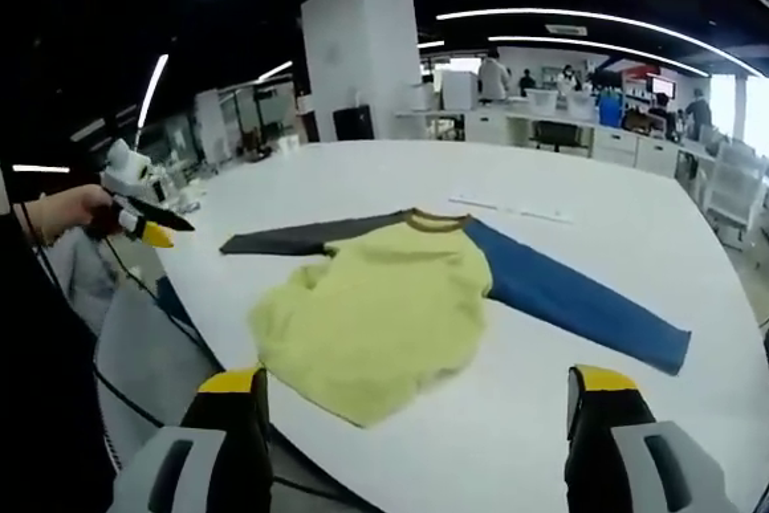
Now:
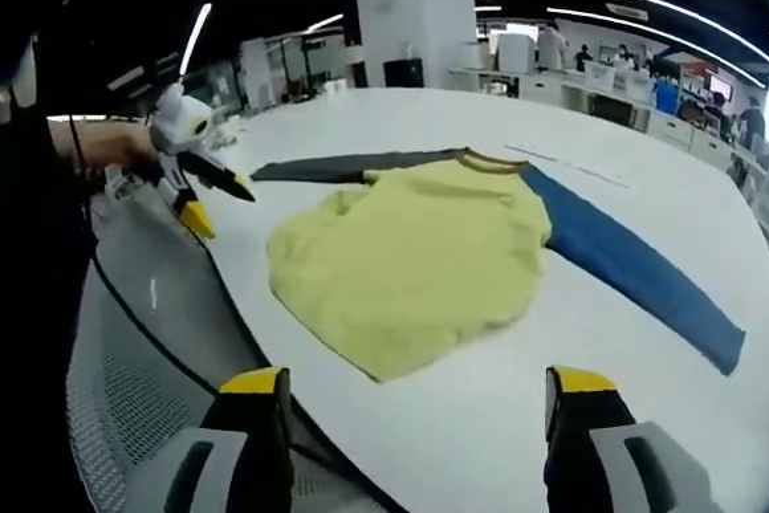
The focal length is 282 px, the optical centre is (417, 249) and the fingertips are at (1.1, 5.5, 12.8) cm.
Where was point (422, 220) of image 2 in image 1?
[380, 288]
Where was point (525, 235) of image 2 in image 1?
[469, 290]
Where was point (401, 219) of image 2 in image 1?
[361, 288]
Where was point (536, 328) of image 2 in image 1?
[485, 370]
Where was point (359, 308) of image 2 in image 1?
[338, 369]
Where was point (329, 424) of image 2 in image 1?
[327, 463]
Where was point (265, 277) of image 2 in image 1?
[254, 352]
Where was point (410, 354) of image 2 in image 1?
[385, 402]
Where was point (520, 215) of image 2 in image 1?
[464, 271]
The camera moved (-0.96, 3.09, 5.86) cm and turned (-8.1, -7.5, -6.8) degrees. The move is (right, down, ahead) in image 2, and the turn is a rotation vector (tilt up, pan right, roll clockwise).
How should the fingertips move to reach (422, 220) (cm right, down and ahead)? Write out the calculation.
Same point in image 1: (380, 288)
Lens distortion: small
Without the rotation = (380, 288) rotated by (8.1, 7.5, 6.8) degrees = (415, 245)
Disparity in y = 245 - 220 = 25 px
Pixels from centre = 245 - 249 = -4 px
Depth = (focal length × move down - pixels from centre × move ahead) / disparity = (282 × 3.09 - (-4) × 5.86) / 25 = (871.38 - (-23.44)) / 25 = 894.82 / 25 = 35.8 cm
Right of the camera = (x - centre x) × depth / focal length = (422 - 417) × 35.8 / 282 = 0.6 cm
Down from the camera = (y - centre y) × depth / focal length = (220 - 249) × 35.8 / 282 = -3.7 cm
From the fingertips = (right, down, depth) - fingertips = (0.6, -3.7, 35.8) - (1.1, 5.5, 12.8) = (-0.5, -9.2, 23.0) cm
Between the fingers? no
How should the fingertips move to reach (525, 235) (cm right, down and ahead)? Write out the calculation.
Same point in image 1: (469, 290)
Lens distortion: too large to triangulate
Depth by eye ≈ 30.7 cm
Right of the camera ≈ 12.5 cm
Down from the camera ≈ -1.6 cm
From the fingertips = (right, down, depth) - fingertips = (12.5, -1.6, 30.7) - (1.1, 5.5, 12.8) = (11.4, -7.1, 17.9) cm
Between the fingers? no
